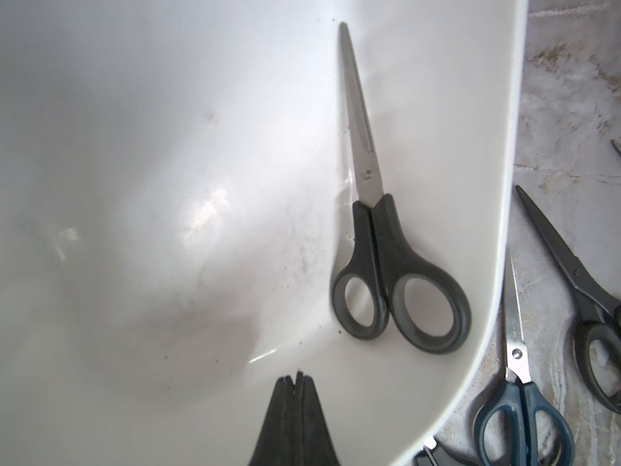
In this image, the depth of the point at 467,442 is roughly 21 cm.
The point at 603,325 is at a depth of 20 cm.
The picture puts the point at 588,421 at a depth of 20 cm.
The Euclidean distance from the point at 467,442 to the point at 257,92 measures 27 cm.
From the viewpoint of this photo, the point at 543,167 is 22 cm away.
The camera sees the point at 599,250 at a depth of 21 cm.
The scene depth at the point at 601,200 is 22 cm.
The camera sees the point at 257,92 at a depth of 11 cm.
